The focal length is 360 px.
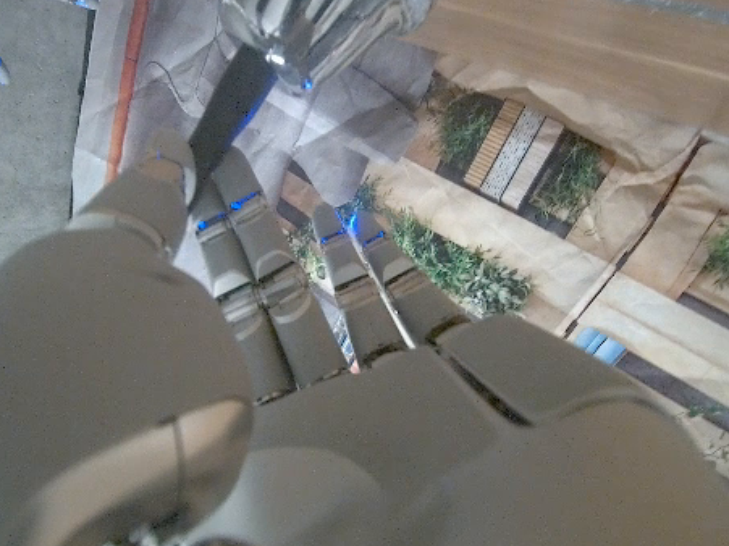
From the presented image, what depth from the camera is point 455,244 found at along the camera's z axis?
599mm

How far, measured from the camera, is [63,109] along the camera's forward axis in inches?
30.84

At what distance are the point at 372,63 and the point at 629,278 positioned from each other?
1.568 feet

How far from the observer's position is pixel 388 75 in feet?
1.98

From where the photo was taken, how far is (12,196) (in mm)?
746

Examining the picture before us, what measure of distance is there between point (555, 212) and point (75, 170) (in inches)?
41.04

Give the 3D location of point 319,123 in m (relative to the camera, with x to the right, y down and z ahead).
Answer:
(-0.087, -0.250, 0.663)

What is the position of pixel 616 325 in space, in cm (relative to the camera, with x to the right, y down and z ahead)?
(34.7, 6.9, 55.3)

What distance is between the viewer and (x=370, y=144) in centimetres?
61.5

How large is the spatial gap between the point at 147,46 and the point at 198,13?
14.0cm

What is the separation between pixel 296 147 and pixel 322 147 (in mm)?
57

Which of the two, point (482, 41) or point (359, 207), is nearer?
point (482, 41)

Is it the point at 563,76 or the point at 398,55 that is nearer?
the point at 563,76

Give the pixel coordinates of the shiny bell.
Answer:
[320,26]

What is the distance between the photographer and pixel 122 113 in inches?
30.07

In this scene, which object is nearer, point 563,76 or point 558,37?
point 558,37

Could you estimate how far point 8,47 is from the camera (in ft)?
2.15

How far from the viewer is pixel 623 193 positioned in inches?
21.05
